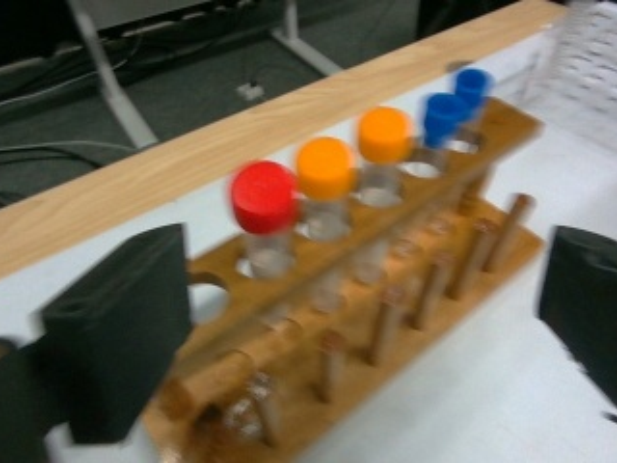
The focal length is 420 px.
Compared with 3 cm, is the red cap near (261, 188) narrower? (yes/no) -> yes
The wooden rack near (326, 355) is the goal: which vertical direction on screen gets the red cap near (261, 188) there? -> down
